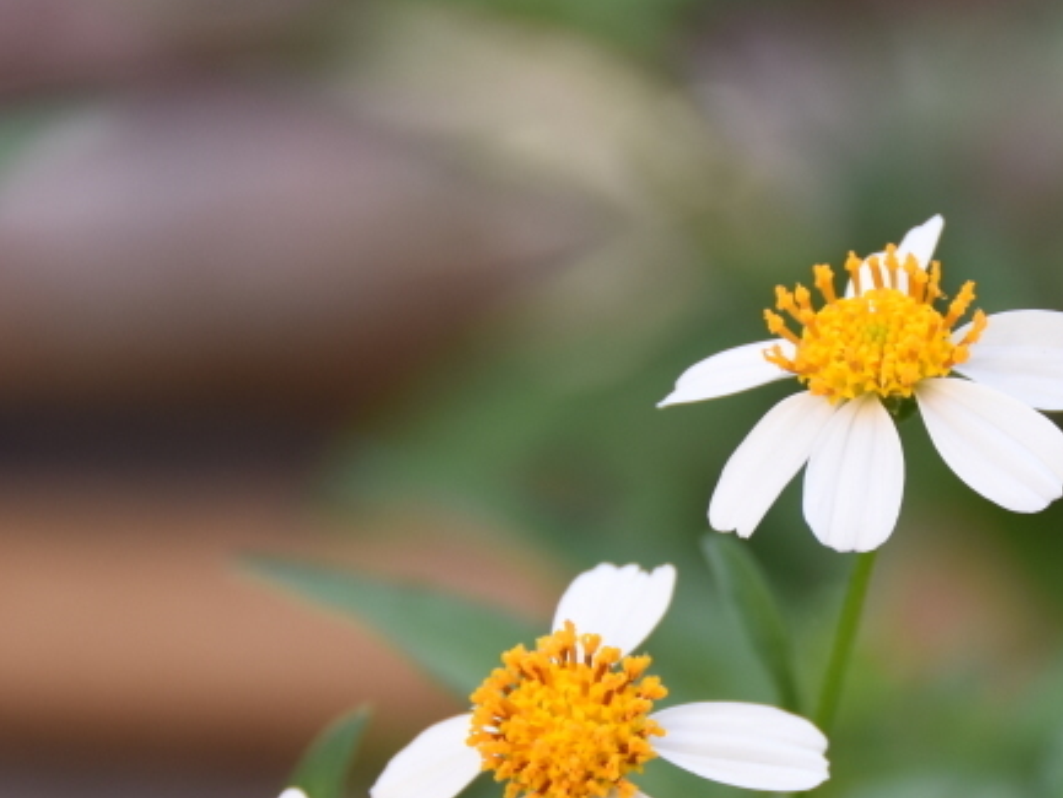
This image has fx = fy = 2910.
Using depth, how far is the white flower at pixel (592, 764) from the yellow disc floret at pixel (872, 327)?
Approximately 1.0 inches.
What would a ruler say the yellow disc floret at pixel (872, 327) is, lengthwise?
Approximately 0.4 inches.
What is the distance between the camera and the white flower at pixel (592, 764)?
Approximately 5.6 inches.
